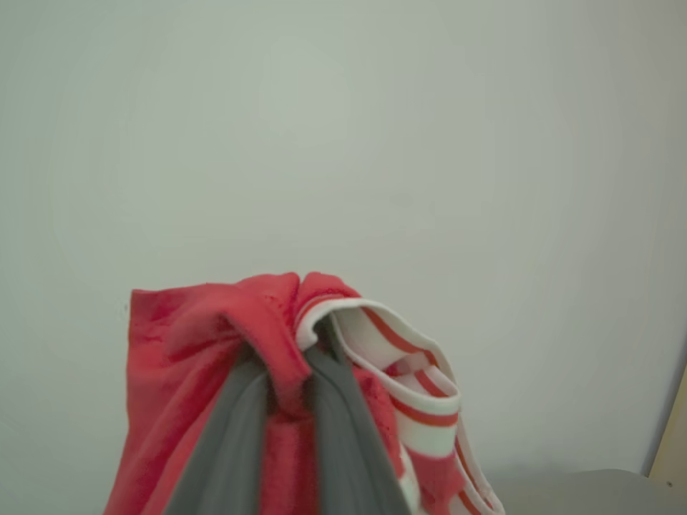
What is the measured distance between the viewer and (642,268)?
0.656m

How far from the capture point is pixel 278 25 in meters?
0.447

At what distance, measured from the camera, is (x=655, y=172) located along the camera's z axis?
24.78 inches

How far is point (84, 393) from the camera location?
41.4cm

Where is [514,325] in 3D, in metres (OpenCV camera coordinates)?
(0.275, 0.112, 0.601)

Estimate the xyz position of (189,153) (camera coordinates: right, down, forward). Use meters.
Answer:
(-0.198, -0.133, 0.429)

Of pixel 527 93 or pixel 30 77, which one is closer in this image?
pixel 30 77

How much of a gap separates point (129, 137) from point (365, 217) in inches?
12.64

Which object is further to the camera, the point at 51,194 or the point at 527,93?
the point at 527,93

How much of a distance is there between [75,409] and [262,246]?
34.3 centimetres

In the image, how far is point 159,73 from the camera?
411 millimetres

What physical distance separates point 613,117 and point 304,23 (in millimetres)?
490

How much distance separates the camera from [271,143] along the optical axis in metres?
0.457

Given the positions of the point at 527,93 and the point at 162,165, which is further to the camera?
the point at 527,93

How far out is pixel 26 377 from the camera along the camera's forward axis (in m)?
0.391

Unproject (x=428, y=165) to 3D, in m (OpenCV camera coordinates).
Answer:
(0.115, -0.129, 0.522)

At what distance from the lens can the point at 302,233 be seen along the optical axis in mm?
480

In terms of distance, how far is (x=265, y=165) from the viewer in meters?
0.457

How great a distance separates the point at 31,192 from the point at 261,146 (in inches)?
11.45

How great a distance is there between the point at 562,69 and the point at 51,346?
81.6 cm

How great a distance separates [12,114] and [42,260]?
179 millimetres
